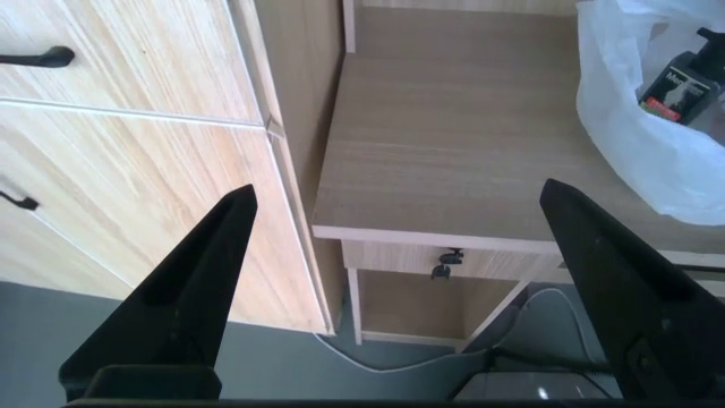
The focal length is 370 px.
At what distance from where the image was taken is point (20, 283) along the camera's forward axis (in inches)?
46.19

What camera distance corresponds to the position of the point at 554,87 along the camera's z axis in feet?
1.779

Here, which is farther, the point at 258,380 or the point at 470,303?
the point at 258,380

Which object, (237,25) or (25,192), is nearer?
(237,25)

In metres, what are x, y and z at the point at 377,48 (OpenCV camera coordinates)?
(0.034, -0.260, 0.590)

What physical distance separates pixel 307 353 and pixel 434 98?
0.776 meters

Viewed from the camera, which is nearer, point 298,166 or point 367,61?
point 298,166

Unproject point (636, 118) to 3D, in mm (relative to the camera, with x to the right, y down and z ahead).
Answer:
(260, -87, 340)

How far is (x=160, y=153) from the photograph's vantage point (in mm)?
402

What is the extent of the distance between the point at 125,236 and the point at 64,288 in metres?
0.742

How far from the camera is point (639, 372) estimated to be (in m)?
0.083

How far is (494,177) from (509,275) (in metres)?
0.157

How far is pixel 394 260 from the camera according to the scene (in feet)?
1.632

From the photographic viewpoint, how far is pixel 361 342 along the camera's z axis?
102.7 centimetres

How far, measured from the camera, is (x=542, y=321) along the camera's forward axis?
104.2 centimetres

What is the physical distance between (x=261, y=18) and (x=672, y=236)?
18.56 inches

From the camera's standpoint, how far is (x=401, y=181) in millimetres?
444
